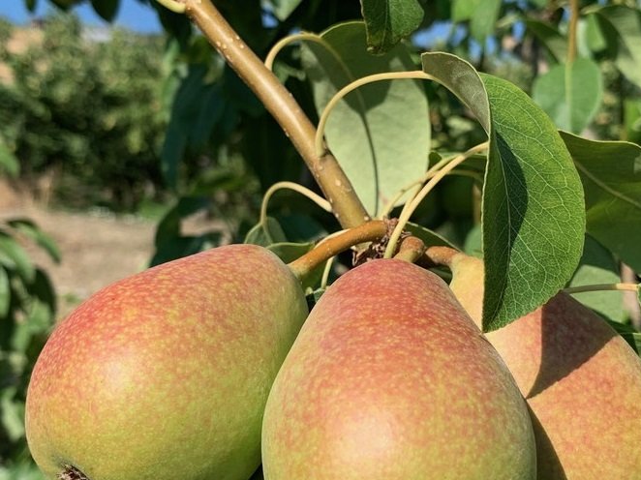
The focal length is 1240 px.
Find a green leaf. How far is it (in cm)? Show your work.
Pixel: (519, 195)
Opposite edges: (492, 76), (542, 303)
Size in pixels = √((542 - 492)² + (303 - 76)²) = 232 px
Real size ≈ 5.7 cm
Depth = focal length × real size / size in pixels = 1240 × 5.7 / 232 = 30.5 cm
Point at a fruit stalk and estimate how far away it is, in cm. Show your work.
Pixel: (338, 246)
Opposite edges: (290, 268), (386, 223)
Size in pixels = √((386 - 290)² + (268 - 223)²) = 106 px
Real size ≈ 3.0 cm
Depth = focal length × real size / size in pixels = 1240 × 3.0 / 106 = 35.1 cm
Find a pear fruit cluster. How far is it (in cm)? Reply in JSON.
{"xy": [341, 443], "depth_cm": 28.5}
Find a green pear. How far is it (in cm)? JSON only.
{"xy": [397, 439], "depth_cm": 28.2}
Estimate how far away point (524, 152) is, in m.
0.307
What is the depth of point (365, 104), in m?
0.428
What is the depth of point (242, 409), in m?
0.311
